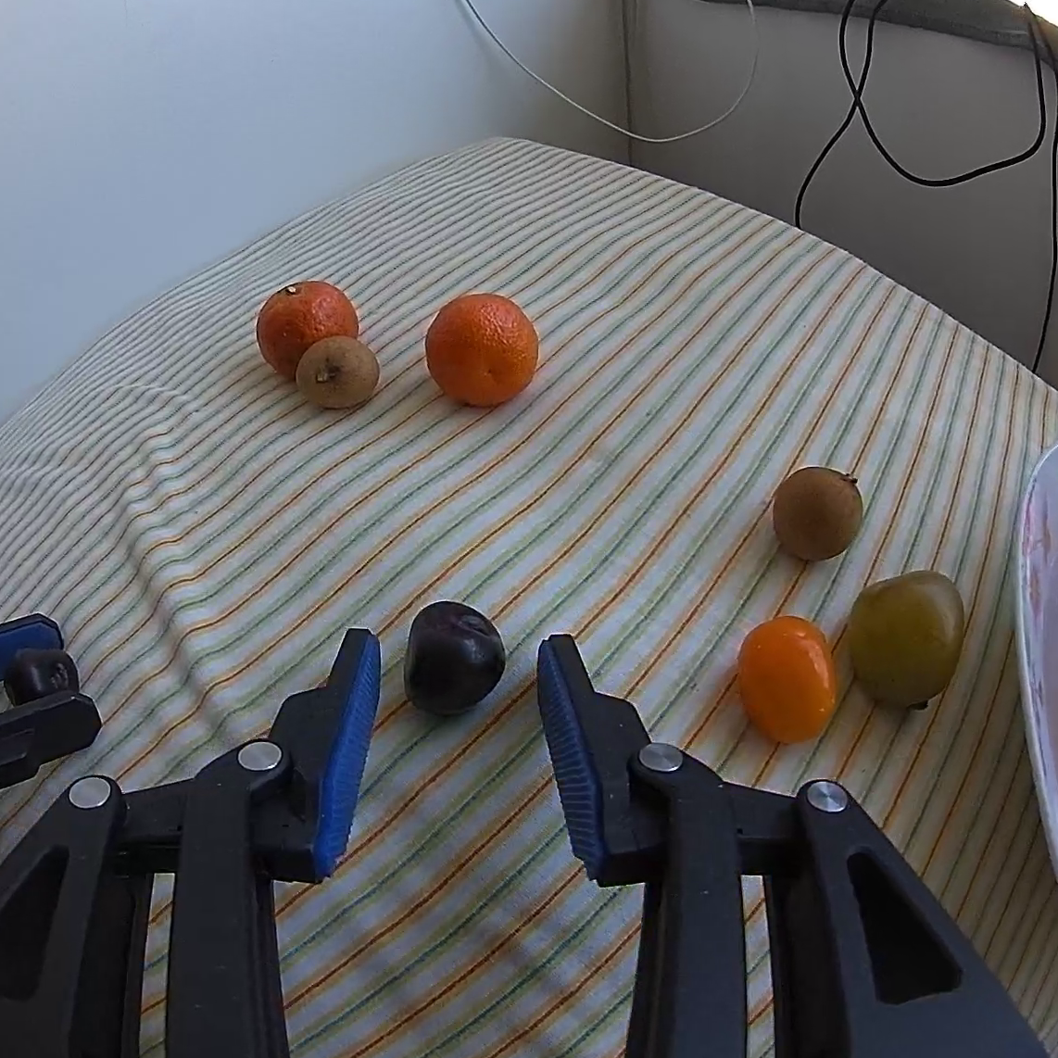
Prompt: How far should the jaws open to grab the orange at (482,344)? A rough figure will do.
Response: About 36 mm, judging by the image.

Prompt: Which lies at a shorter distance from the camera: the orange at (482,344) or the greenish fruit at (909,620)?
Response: Looks like the greenish fruit.

